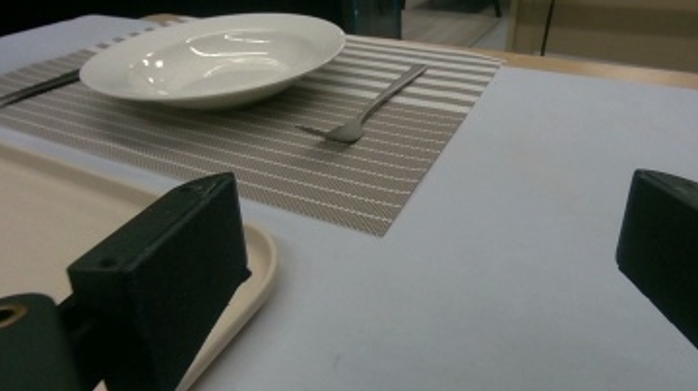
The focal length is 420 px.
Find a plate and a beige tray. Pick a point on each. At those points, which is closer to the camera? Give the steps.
Plate: at (214, 62), depth ≈ 40.7 cm
Beige tray: at (61, 206), depth ≈ 24.0 cm
Comparison: 24.0 < 40.7
Closer to the camera: beige tray
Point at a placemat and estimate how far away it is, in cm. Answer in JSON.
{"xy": [346, 184], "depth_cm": 25.5}
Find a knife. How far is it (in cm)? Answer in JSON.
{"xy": [66, 78], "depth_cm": 40.6}
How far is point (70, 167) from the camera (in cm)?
25.5
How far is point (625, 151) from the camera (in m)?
0.277
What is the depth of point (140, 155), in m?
0.289
